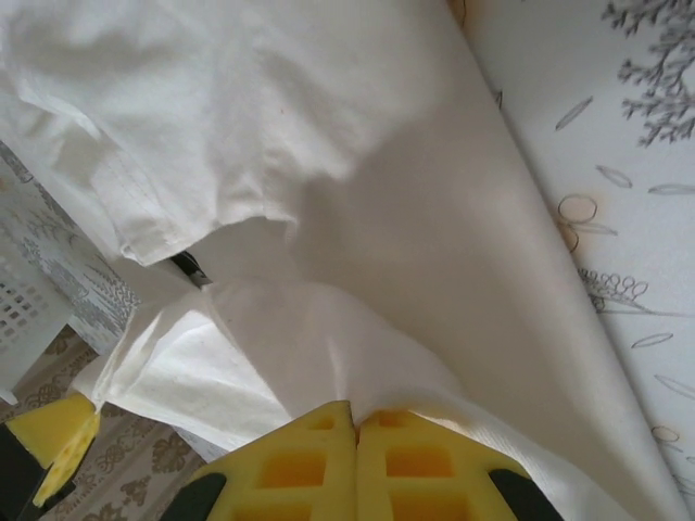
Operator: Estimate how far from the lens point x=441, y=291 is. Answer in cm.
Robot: 13 centimeters
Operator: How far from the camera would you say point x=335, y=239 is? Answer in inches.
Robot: 6 inches
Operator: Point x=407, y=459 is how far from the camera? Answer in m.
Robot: 0.07 meters
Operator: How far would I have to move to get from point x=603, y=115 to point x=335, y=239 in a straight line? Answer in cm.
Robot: 8 centimeters
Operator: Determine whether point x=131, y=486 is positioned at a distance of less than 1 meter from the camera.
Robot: yes
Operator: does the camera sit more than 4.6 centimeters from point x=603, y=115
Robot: yes
